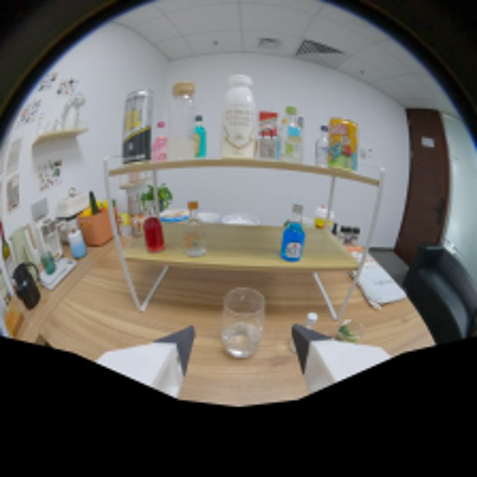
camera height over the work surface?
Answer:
The camera is at 0.331 m.
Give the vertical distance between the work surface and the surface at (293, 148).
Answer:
It's 0.353 m up.
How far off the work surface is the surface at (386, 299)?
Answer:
It's 0.019 m up.
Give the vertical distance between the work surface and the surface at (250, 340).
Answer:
It's 0.077 m up.
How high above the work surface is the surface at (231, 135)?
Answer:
It's 0.366 m up.
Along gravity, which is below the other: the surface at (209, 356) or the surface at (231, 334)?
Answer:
It's the surface at (209, 356).
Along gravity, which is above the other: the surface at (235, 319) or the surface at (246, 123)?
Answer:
It's the surface at (246, 123).
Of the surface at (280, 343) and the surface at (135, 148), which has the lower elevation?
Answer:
The surface at (280, 343) is lower.
